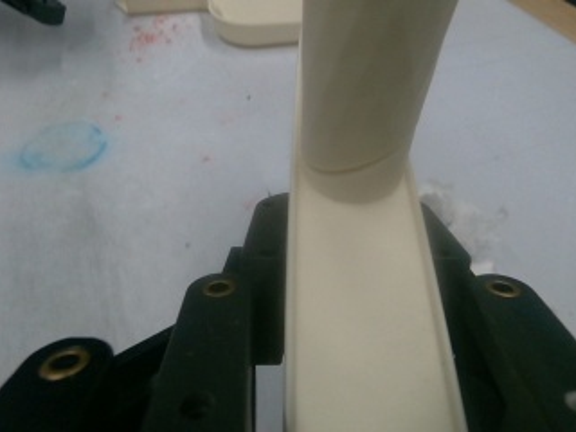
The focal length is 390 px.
1. How far into the scene is pixel [249, 287], counting from the camera?
0.074 metres
2. closer to camera: pixel [371, 355] or pixel [260, 105]?
pixel [371, 355]
3. How far into the scene is pixel [80, 112], counting from the camera?
0.256 metres
